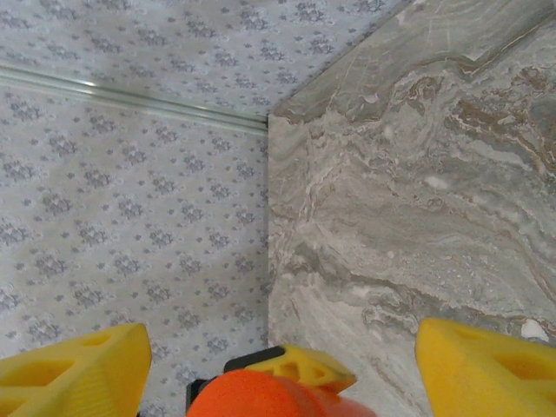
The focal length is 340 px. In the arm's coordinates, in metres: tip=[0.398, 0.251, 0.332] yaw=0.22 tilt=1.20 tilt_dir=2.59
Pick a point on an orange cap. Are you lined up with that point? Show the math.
Orange cap: pixel (261, 395)
Spot straight below the gripper: right of the picture
Offset right in the picture ≈ -0.027 m
Offset up in the picture ≈ -0.022 m
Picture right, in the arm's axes = (cos(yaw), sin(yaw)) = (cos(0.22), sin(0.22)) = (0.976, 0.218)
Picture up, in the arm's axes = (-sin(yaw), cos(yaw)) = (-0.218, 0.976)
Move = offset right · picture right + offset up · picture up = -0.027 · (0.976, 0.218) + (-0.022) · (-0.218, 0.976) = (-0.022, -0.027) m
Target = tip + move = (0.398, 0.251) + (-0.022, -0.027) = (0.376, 0.224) m
Distance to move = √((-0.022)² + (-0.027)²) = 0.035 m
Lined up (within 0.02 m)? 0.035 ≥ 0.02, so no
